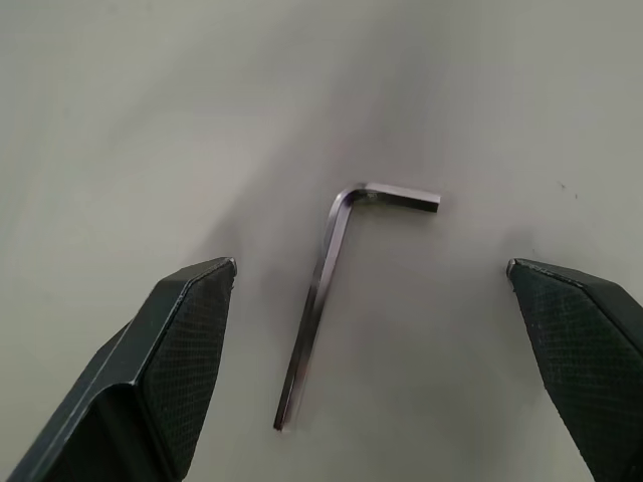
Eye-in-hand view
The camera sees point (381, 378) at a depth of 10.4 cm.
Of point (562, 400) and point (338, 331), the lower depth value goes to point (562, 400).
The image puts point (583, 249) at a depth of 10.5 cm.
